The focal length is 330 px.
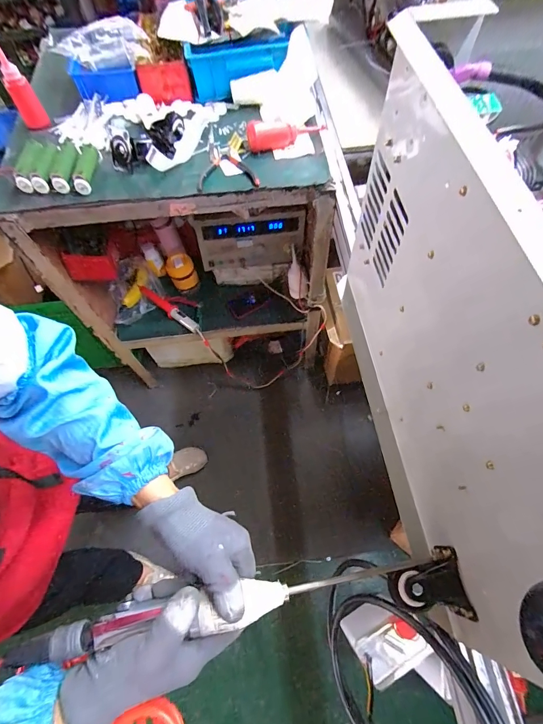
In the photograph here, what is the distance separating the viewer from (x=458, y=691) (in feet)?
1.22

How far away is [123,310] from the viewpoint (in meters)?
1.14

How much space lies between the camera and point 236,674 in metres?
0.91

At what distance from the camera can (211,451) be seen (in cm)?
120.8

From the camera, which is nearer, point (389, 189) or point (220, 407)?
point (389, 189)

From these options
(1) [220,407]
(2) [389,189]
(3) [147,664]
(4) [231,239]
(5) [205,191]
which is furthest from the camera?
(1) [220,407]

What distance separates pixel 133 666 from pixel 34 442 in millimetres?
229

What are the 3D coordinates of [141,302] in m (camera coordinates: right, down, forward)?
(-0.430, -0.178, 1.127)

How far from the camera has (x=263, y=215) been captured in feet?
3.28

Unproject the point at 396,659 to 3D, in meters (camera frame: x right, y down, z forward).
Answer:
(0.285, 0.685, 0.665)

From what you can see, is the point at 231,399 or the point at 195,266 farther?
the point at 231,399

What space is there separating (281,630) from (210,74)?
154.7 centimetres

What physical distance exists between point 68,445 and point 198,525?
0.15 meters

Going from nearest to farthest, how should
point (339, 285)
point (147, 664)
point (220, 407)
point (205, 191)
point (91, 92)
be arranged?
point (147, 664)
point (339, 285)
point (205, 191)
point (91, 92)
point (220, 407)

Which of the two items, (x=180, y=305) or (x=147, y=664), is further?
(x=180, y=305)

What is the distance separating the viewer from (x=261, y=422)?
1243 millimetres

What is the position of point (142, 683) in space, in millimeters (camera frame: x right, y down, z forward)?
(-107, 266, 240)

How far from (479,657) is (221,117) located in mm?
1083

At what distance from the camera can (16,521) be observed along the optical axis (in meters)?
0.52

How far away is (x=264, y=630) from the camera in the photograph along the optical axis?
98.6 centimetres

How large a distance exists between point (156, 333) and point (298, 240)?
21.49 inches

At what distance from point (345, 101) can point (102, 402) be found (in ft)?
3.13

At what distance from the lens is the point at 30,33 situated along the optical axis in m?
1.97
